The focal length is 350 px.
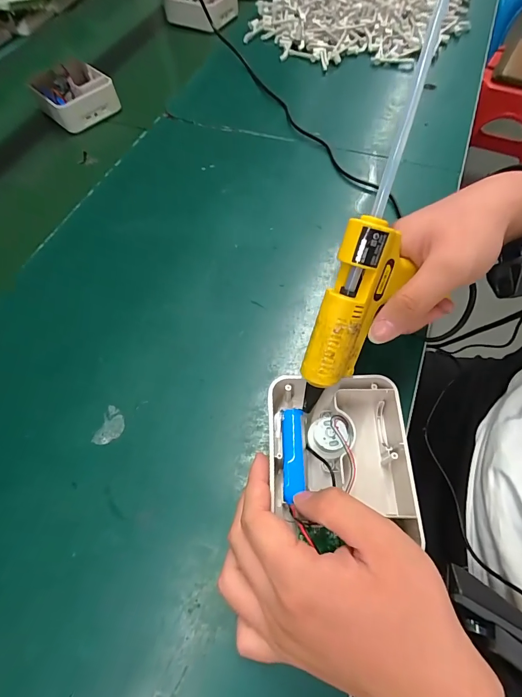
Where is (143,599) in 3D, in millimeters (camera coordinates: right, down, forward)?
(-82, 175, 246)

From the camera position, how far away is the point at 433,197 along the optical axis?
46.8 cm

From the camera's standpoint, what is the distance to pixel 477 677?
172mm

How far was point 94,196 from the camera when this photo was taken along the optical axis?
457 millimetres

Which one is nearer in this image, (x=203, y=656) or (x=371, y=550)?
(x=371, y=550)

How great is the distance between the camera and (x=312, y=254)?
391 mm

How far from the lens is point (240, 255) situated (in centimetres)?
40.0

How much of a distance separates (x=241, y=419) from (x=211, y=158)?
14.44 inches

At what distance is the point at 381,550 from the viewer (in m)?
0.19

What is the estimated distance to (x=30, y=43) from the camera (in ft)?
2.26

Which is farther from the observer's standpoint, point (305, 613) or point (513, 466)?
point (513, 466)

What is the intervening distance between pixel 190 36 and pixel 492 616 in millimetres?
1008

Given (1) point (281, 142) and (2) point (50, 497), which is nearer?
(2) point (50, 497)

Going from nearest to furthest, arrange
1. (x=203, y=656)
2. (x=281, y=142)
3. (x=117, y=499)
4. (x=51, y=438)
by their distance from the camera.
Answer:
(x=203, y=656)
(x=117, y=499)
(x=51, y=438)
(x=281, y=142)

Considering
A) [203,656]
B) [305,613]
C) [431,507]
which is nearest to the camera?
[305,613]

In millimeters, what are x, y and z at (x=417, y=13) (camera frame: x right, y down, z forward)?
(276, -590, 618)

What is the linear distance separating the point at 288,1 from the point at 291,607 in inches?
36.54

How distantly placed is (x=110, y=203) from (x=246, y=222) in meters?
0.18

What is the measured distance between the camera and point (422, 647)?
17.1cm

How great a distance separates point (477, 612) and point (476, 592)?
1.2 cm

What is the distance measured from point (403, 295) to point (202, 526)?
222mm

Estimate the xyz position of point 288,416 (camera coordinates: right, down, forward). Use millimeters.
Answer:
(22, 53, 274)

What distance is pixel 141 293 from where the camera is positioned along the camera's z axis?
38.0 cm
